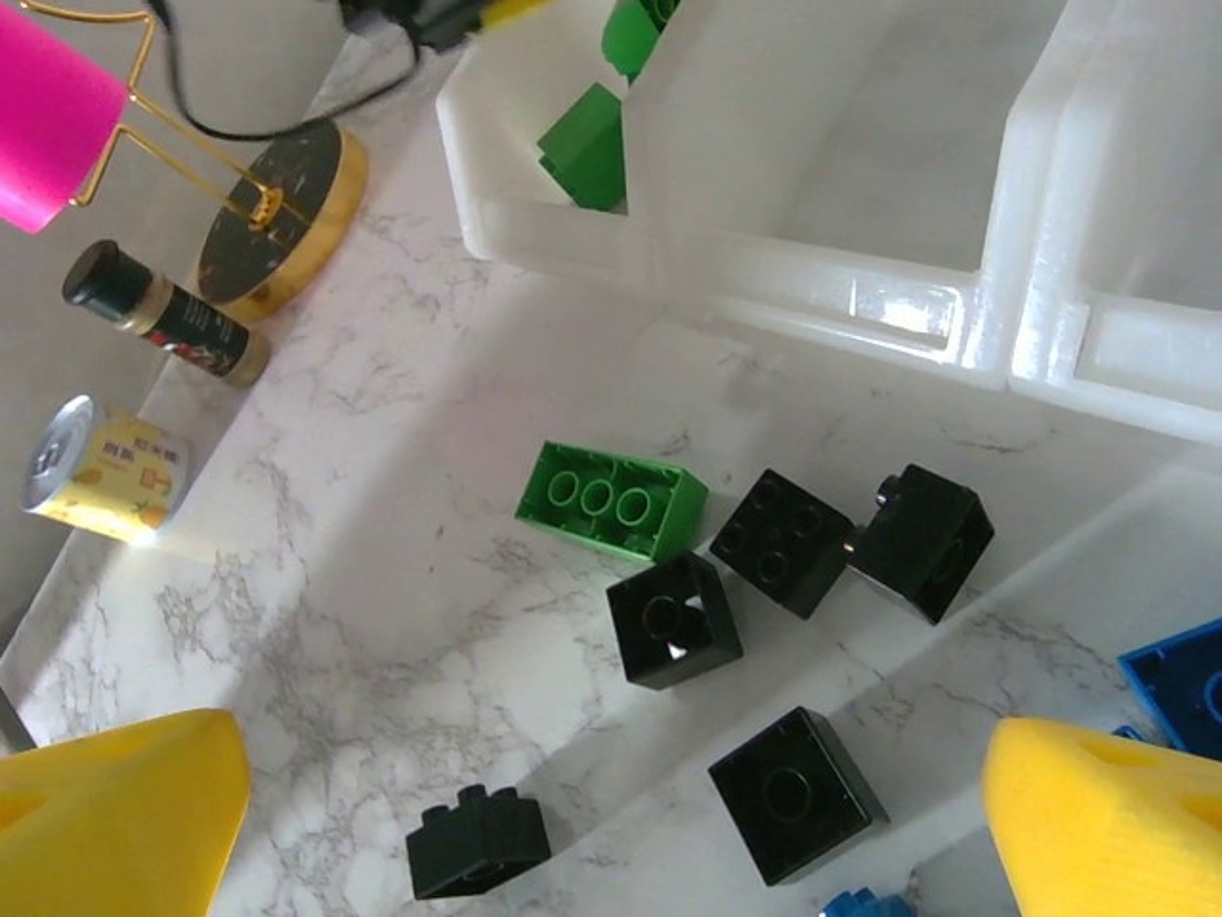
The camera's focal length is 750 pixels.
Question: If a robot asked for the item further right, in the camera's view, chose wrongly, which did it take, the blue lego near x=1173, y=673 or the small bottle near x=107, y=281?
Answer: The small bottle

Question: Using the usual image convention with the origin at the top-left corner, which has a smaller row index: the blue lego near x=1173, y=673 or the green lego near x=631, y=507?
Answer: The green lego

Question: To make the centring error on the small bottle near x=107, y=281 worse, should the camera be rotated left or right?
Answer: Right

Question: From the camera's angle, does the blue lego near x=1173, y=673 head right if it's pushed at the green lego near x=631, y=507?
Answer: No

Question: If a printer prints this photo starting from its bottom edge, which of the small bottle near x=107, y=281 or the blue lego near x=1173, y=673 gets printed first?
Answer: The blue lego

